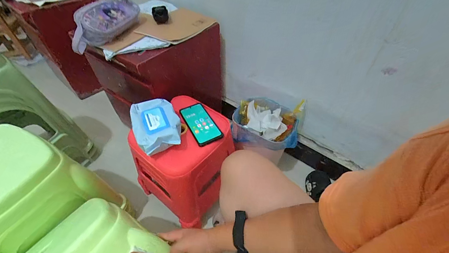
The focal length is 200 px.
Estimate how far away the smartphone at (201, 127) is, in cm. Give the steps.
Opposite edges: (190, 105), (212, 142)
Actual size across the view ≈ 12.8 cm
Size in pixels = √((212 - 190)² + (142 - 105)²) = 43 px
Distance = focal length · actual size / size in pixels = 200 · 12.8 / 43 = 59.5 cm
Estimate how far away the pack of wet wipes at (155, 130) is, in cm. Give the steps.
Opposite edges: (154, 99), (154, 154)
Actual size across the view ≈ 15.5 cm
Size in pixels = 154 - 99 = 55 px
Distance = focal length · actual size / size in pixels = 200 · 15.5 / 55 = 56.4 cm
